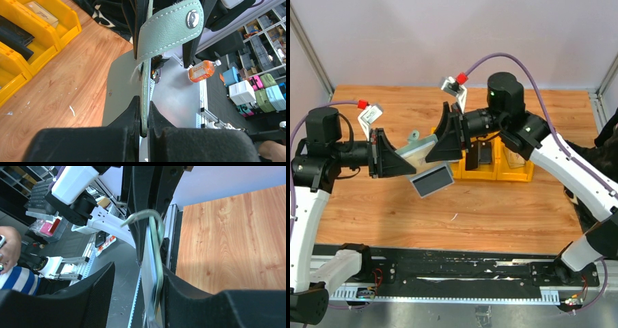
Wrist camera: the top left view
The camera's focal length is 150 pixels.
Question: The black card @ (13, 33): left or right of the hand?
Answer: Left

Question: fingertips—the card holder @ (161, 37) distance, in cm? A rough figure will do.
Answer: 7 cm

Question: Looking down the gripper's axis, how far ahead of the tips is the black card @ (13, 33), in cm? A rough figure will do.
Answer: 26 cm

